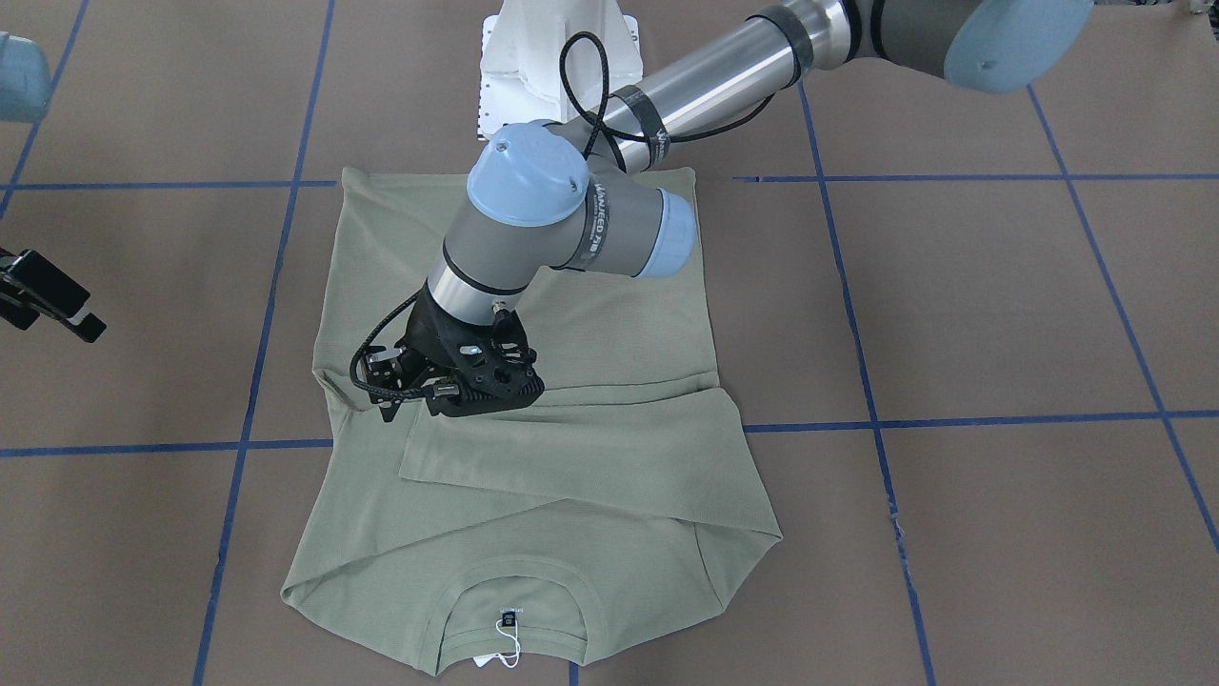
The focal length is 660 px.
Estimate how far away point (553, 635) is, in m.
0.731
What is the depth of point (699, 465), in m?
0.810
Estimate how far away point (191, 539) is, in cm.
76.2
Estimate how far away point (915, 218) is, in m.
1.007
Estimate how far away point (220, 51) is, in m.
1.074
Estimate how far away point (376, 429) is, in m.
0.813
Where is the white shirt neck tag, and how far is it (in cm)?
(507, 625), 73.7 cm
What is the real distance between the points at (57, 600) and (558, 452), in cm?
57.5
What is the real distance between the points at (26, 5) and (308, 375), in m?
0.859
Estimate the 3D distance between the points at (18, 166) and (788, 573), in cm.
121.7
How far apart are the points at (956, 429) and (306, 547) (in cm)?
81.5
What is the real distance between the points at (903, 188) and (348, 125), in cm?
86.9
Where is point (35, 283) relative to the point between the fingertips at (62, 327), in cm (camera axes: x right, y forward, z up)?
5.3, -8.9, 3.3
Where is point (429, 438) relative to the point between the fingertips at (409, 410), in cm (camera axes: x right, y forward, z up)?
-2.0, 14.3, -4.9
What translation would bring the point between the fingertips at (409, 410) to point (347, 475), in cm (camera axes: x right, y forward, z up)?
-11.2, 11.8, -9.0
